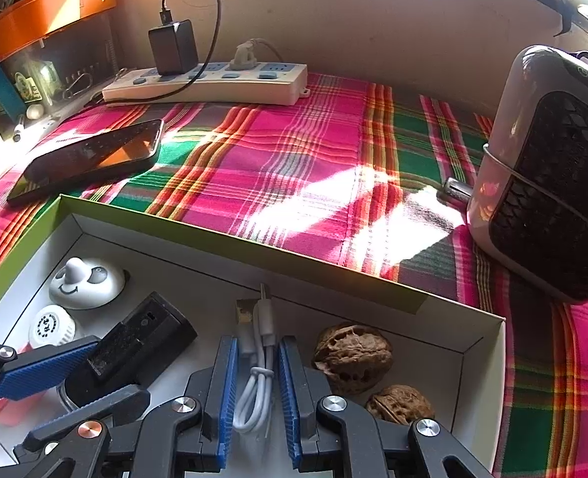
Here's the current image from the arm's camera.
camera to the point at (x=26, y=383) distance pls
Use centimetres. 7.7cm
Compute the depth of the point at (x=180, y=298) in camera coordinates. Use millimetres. 140mm
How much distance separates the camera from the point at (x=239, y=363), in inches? 4.7in
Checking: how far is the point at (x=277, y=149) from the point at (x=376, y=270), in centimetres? 12.4cm
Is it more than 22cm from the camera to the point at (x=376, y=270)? no
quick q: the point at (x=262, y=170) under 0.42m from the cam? yes
